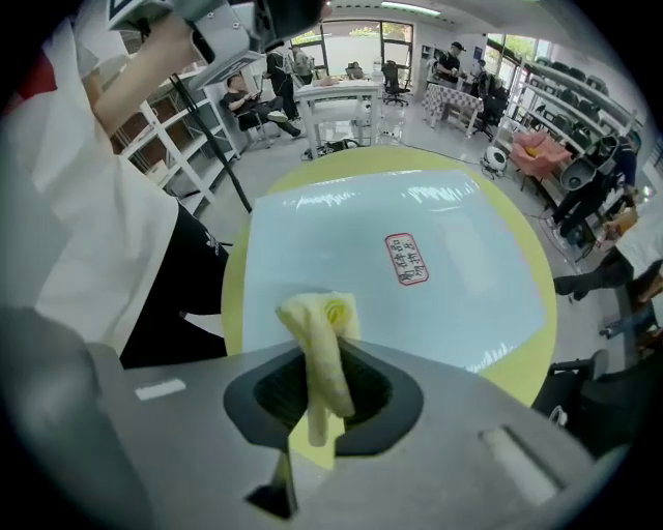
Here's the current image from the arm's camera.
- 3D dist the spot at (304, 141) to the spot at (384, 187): 2.49 m
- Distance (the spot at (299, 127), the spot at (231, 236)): 2.41 m
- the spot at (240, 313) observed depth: 0.19 m
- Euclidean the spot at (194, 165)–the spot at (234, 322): 2.77 m
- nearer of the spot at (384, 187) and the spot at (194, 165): the spot at (384, 187)
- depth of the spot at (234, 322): 0.19 m
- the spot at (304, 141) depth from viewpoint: 1.98 m
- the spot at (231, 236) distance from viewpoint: 1.29 m
